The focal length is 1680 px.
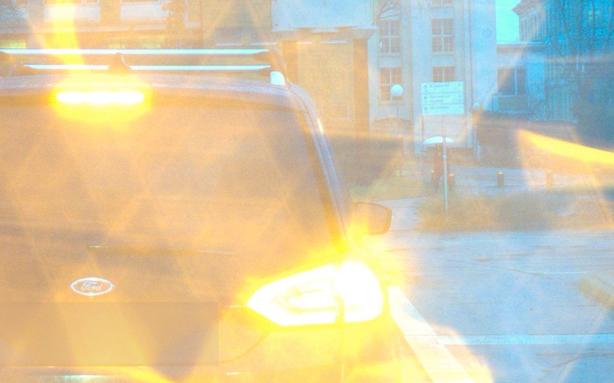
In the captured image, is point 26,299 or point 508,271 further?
point 508,271

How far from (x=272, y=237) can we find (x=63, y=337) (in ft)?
2.18

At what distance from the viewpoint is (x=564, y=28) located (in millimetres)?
12664

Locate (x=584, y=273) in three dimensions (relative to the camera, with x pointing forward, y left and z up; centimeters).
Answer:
(1262, -207, -61)

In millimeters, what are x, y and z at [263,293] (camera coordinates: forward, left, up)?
(4761, 123, -286)

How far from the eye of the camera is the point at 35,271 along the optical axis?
186 inches

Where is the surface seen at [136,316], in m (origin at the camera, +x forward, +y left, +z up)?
(4.75, 0.48, -0.35)

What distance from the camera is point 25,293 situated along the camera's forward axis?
4.73 meters

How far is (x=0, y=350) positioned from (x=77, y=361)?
0.22 m

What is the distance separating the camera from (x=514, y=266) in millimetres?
12717

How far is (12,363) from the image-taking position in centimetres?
471

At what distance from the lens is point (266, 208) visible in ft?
15.7

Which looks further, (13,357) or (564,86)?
(564,86)

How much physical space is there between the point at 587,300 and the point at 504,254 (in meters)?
0.70

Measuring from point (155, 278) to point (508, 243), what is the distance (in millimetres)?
8138

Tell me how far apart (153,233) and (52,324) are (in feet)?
1.25

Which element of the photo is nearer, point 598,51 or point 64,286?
point 64,286

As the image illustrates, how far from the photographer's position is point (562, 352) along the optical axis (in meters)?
12.6

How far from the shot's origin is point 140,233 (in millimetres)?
4768

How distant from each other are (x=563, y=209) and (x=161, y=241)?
8228 mm

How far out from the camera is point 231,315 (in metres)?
4.75
